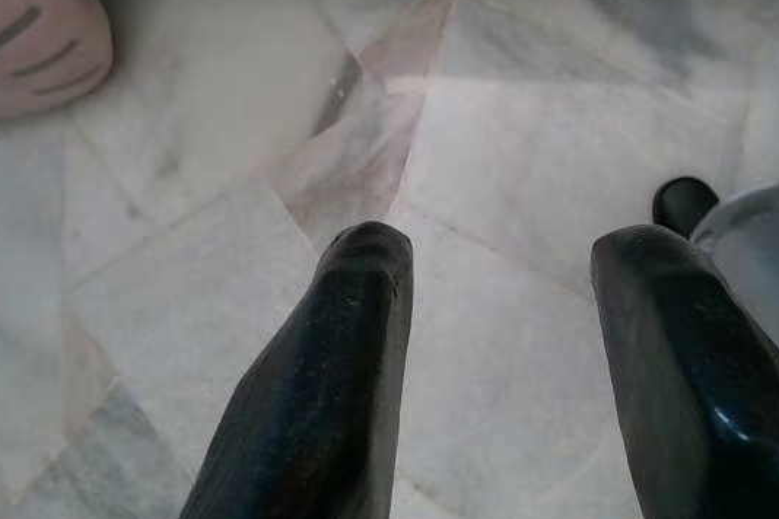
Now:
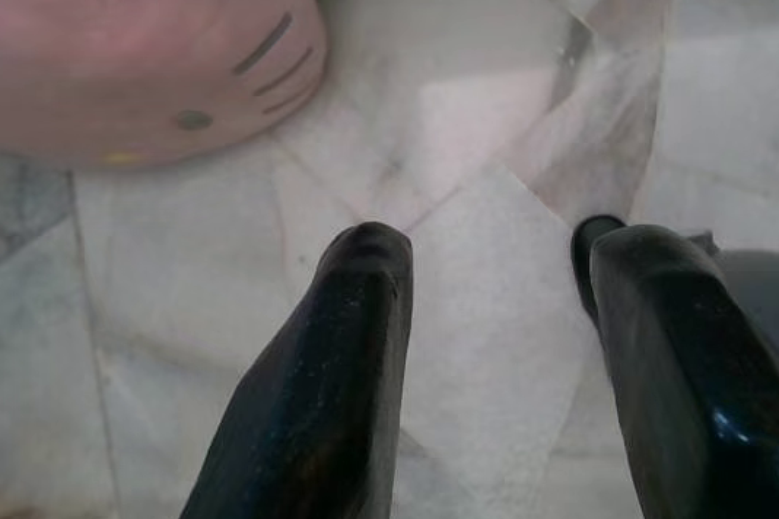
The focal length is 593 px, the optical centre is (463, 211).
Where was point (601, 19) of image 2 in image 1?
[373, 58]
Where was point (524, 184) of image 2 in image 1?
[281, 201]
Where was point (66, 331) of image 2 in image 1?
out of view
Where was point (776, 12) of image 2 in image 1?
[527, 80]
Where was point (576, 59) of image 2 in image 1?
[345, 92]
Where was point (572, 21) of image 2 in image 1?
[347, 55]
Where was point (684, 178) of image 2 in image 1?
[424, 221]
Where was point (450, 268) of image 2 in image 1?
[204, 268]
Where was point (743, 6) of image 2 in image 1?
[498, 69]
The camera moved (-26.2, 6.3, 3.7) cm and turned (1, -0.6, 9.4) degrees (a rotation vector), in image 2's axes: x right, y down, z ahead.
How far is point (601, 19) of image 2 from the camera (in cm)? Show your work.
In image 1: (373, 58)
Lens distortion: small
Corrected for the turn = (373, 58) rotated by (-1, 0.6, -9.4) degrees = (357, 85)
Disparity in x = 357 - 601 = -244 px
Pixels from centre = 357 - 463 = -106 px
Depth = (focal length * move right - pixels from centre * move ahead) / disparity = (593 * (-26.2) - (-106) * 3.7) / (-244) = (-15536.6 - (-392.2)) / (-244) = -15144.4 / (-244) = 62.1 cm
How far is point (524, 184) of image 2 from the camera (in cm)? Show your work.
In image 1: (281, 201)
Lens distortion: small
Corrected for the turn = (281, 201) rotated by (-1, 0.6, -9.4) degrees = (289, 241)
Disparity in x = 289 - 524 = -235 px
Pixels from centre = 289 - 463 = -174 px
Depth = (focal length * move right - pixels from centre * move ahead) / disparity = (593 * (-26.2) - (-174) * 3.7) / (-235) = (-15536.6 - (-643.8)) / (-235) = -14892.8 / (-235) = 63.4 cm
